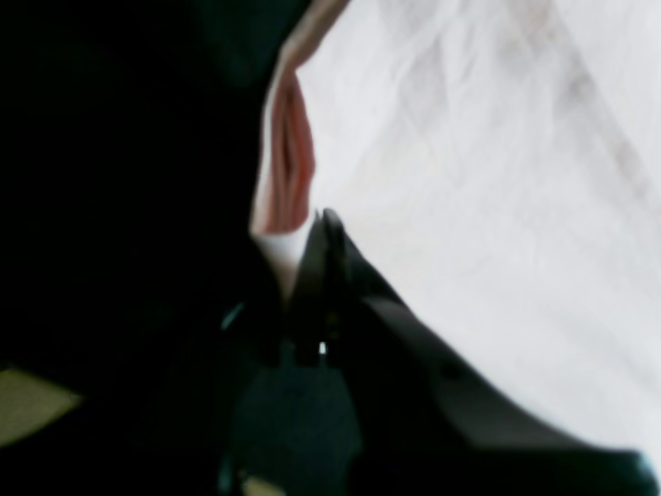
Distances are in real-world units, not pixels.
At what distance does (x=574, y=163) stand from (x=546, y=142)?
0.85 inches

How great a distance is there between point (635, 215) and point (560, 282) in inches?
2.15

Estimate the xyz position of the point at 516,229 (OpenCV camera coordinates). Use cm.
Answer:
(8.1, -0.8, 17.2)

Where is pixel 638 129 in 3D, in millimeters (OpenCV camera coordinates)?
(150, -58, 195)

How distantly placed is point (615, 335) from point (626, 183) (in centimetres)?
7.8

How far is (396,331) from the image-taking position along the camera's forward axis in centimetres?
7.2

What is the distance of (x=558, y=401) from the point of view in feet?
0.659

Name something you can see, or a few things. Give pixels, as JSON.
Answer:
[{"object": "folded hem", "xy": [291, 158]}]

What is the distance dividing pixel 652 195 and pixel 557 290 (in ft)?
0.240

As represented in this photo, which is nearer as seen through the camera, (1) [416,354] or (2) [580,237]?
(1) [416,354]

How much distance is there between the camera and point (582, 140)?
0.183 m

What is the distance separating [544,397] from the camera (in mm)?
198

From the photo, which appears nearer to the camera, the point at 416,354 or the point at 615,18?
the point at 416,354

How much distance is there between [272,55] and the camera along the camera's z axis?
0.411 feet

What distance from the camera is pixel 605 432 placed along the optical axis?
0.695 ft

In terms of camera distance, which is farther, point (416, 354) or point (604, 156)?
point (604, 156)

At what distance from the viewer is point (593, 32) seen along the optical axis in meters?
0.178

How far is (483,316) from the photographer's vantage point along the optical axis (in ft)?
0.569
